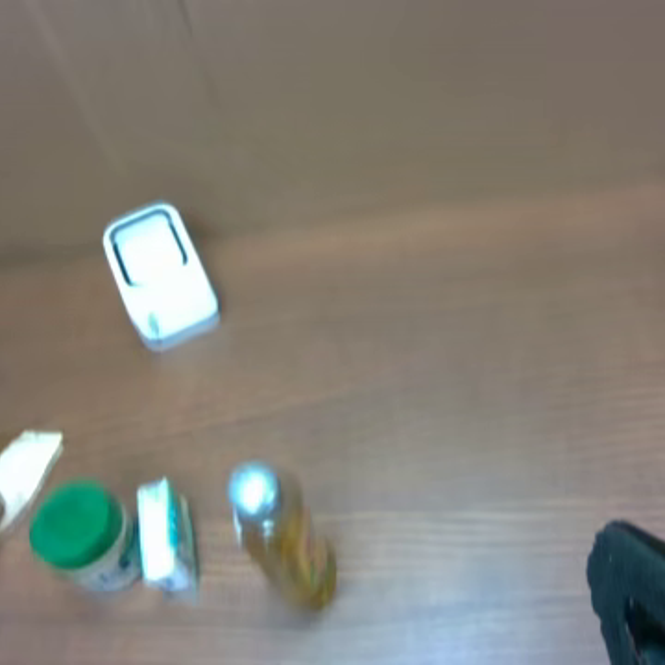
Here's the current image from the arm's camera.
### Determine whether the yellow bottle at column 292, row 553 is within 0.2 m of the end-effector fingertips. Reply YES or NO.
NO.

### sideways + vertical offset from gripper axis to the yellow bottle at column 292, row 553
Left: 0.009 m and down: 0.221 m.

